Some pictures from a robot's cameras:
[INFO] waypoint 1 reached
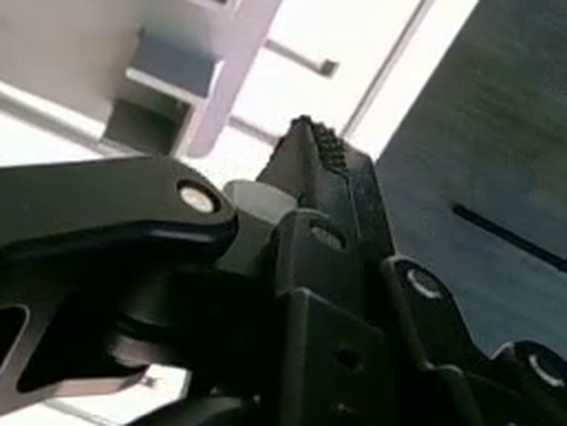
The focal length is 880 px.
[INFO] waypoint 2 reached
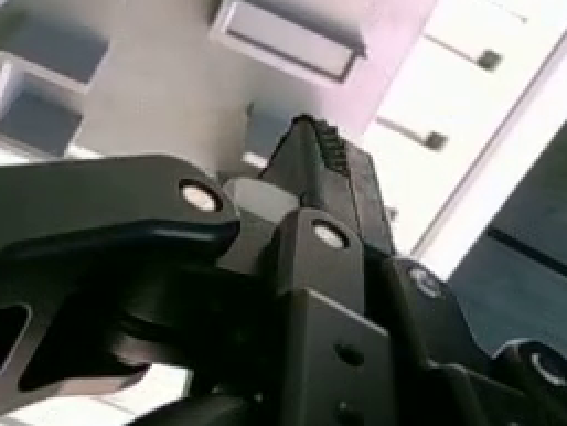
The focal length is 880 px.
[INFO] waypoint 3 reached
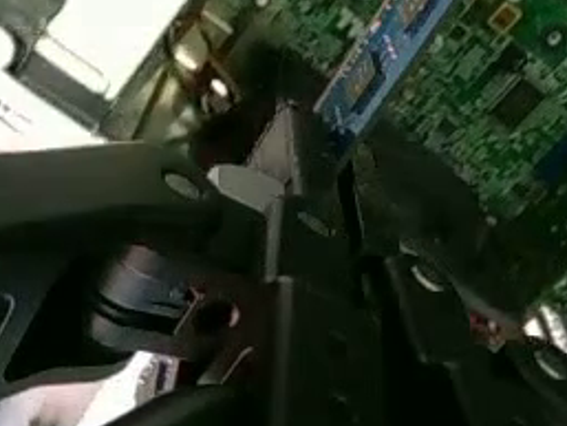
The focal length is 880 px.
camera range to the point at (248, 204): 5 inches
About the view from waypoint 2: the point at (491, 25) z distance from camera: 13 inches
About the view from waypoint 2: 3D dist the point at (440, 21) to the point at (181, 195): 10 inches
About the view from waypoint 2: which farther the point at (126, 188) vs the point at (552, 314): the point at (552, 314)
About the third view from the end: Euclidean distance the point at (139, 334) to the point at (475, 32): 46 inches
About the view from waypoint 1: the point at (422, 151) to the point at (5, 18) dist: 40 inches
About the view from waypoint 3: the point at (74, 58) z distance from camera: 9 inches
